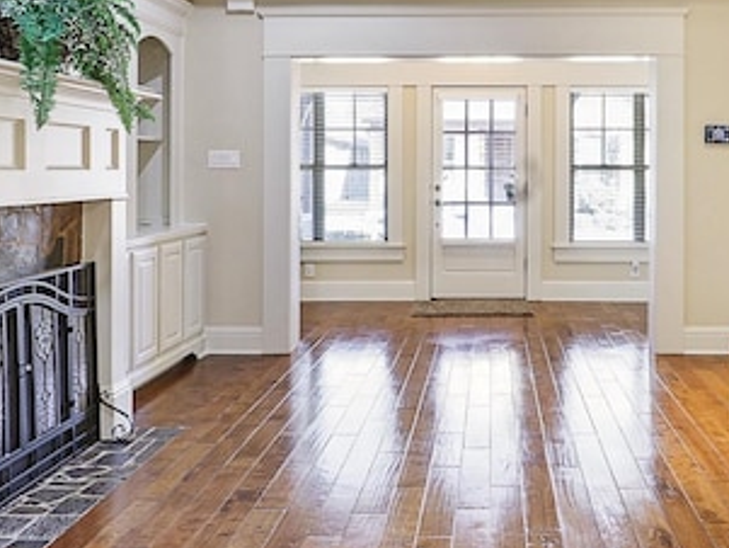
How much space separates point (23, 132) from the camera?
305cm

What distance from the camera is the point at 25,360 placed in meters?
3.35

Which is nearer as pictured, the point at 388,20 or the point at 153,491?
the point at 153,491

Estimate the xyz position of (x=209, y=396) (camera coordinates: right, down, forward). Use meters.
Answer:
(-0.81, 0.64, 4.67)

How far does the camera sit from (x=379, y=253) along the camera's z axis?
24.7 ft

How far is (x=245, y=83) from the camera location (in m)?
5.40

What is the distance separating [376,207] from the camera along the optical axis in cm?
753

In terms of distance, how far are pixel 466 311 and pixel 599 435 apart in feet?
10.3

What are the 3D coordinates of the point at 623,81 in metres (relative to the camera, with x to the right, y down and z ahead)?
(2.38, -1.76, 6.91)

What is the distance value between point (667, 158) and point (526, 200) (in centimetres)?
225

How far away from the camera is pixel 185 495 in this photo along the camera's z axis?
3.32m

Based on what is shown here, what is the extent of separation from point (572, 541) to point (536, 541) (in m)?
0.12

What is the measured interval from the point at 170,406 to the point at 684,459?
260 centimetres

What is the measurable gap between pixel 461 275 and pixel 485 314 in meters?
0.76

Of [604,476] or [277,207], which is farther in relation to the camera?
[277,207]

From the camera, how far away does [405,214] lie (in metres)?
7.46

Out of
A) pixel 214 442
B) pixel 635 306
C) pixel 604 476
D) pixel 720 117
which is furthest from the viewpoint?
pixel 635 306

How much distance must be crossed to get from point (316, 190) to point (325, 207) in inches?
7.2

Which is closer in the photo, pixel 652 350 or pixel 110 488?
pixel 110 488

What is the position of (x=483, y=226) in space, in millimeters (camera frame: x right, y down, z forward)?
(1122, -448, 7403)

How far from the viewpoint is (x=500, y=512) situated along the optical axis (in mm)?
2991

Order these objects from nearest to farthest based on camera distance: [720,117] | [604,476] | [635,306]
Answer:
[604,476]
[720,117]
[635,306]

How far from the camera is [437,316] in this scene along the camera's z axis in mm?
6784
